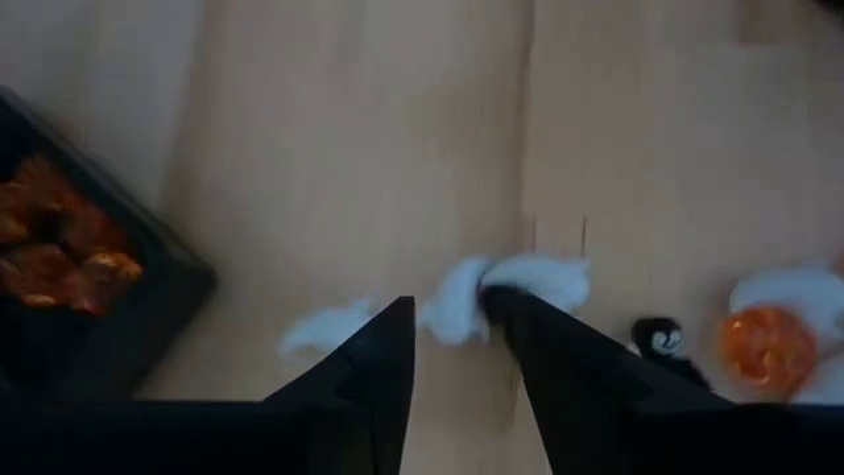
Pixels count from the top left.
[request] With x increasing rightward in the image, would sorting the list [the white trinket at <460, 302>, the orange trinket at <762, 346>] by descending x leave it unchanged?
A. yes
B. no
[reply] B.
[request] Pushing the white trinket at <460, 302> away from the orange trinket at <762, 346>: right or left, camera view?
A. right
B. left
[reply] B.
